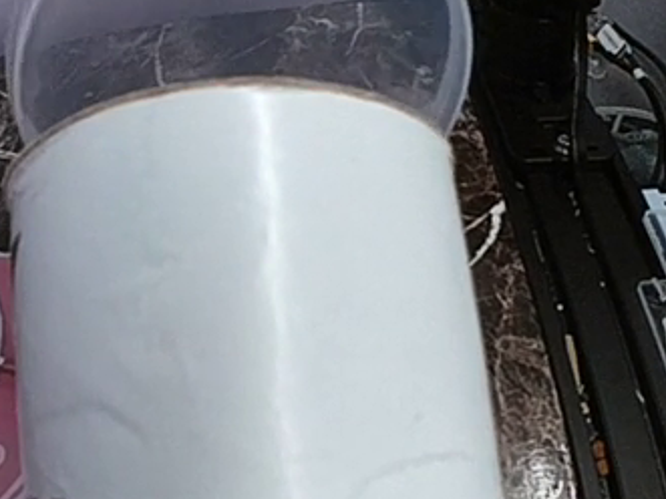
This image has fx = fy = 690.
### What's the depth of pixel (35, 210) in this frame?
In camera coordinates, pixel (35, 210) has a depth of 6.5 cm.

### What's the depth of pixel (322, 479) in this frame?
In camera coordinates, pixel (322, 479) has a depth of 5.5 cm.

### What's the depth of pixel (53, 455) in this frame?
In camera coordinates, pixel (53, 455) has a depth of 5.9 cm.

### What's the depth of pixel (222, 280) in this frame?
In camera coordinates, pixel (222, 280) has a depth of 5.7 cm.

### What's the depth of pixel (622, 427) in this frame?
In camera coordinates, pixel (622, 427) has a depth of 29.2 cm.

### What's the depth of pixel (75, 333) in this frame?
In camera coordinates, pixel (75, 333) has a depth of 5.9 cm.

